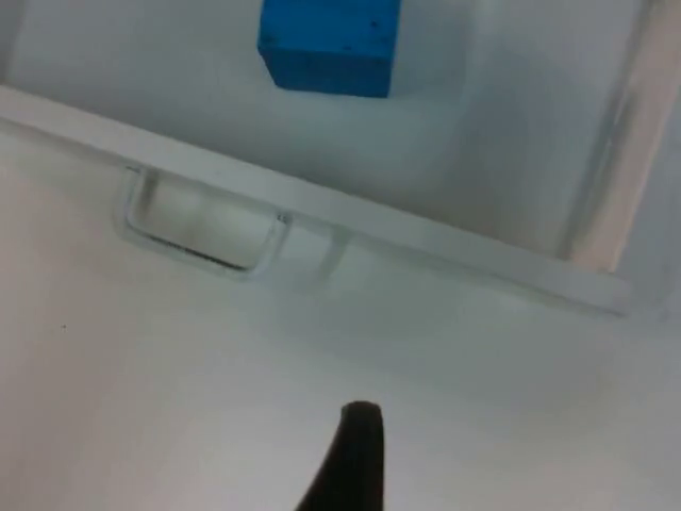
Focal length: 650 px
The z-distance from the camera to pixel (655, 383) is 28.1 centimetres.
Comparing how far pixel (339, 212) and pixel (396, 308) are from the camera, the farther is pixel (396, 308).
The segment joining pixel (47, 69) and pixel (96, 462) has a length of 18.5 centimetres.
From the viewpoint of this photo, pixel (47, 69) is 31.3 centimetres away.
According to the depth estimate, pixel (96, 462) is 28.3 centimetres from the camera.
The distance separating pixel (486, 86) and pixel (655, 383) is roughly 15.2 centimetres.
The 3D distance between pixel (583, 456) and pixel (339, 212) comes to 15.2 centimetres.
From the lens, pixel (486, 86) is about 30.4 centimetres away.
